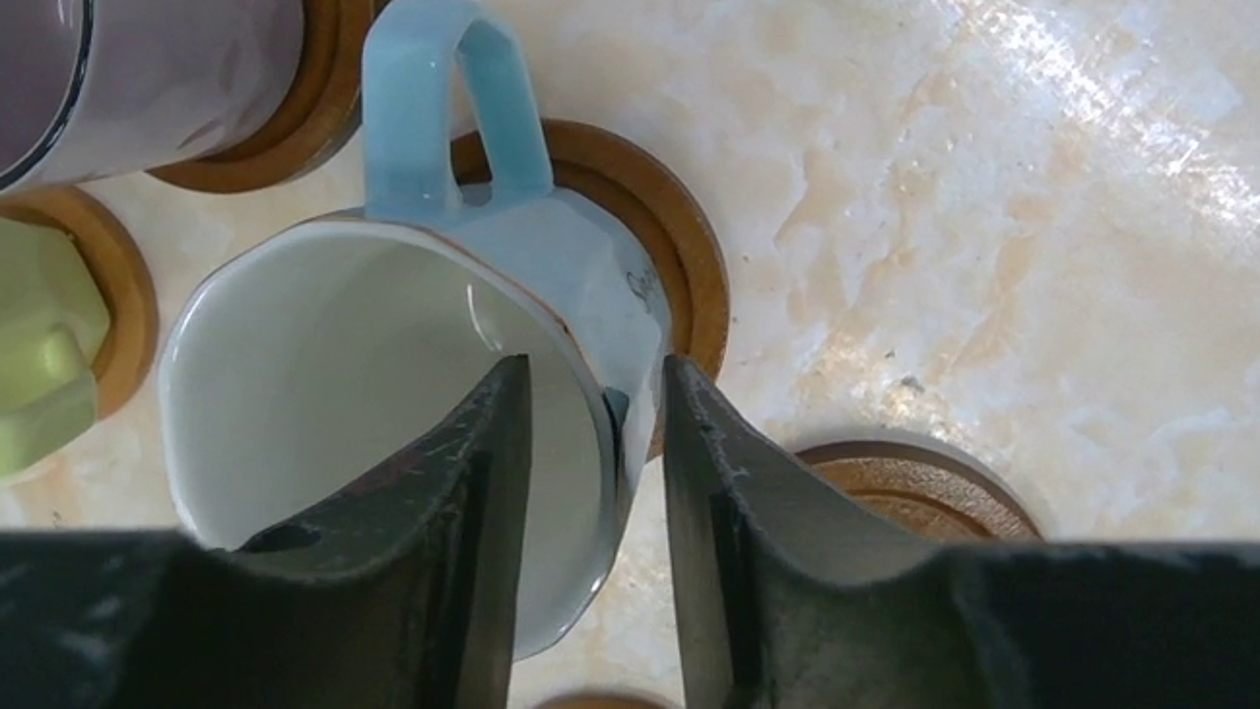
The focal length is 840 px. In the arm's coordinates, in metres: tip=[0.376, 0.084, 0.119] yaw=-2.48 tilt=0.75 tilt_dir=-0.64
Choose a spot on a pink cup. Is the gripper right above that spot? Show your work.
Pink cup: pixel (51, 18)
Where the gripper would land: (624, 342)
Error right in the image ≈ -0.182 m
Error up in the image ≈ 0.073 m
Image right, in the arm's axes = (cos(yaw), sin(yaw)) = (cos(-2.48), sin(-2.48)) = (-0.789, -0.614)
Image up, in the arm's axes = (-sin(yaw), cos(yaw)) = (0.614, -0.789)
Move = error right * image right + error up * image up = -0.182 * (-0.789, -0.614) + 0.073 * (0.614, -0.789) = (0.188, 0.054) m
Target = tip + move = (0.376, 0.084) + (0.188, 0.054) = (0.564, 0.138) m
Length of the move = sqrt(0.188^2 + 0.054^2) = 0.196 m
Lined up (within 0.02 m)? 0.196 >= 0.02, so no
